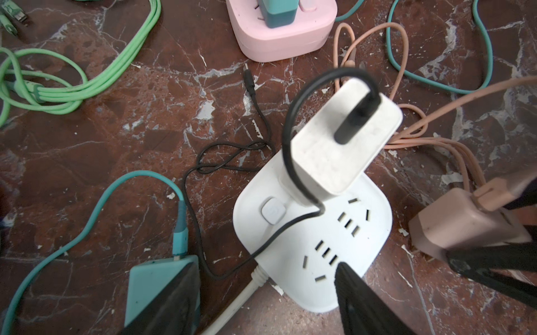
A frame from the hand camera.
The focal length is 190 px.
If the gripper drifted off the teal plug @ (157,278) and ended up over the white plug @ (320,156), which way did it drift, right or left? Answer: Right
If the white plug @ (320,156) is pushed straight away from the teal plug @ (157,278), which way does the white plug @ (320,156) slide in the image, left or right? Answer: Right
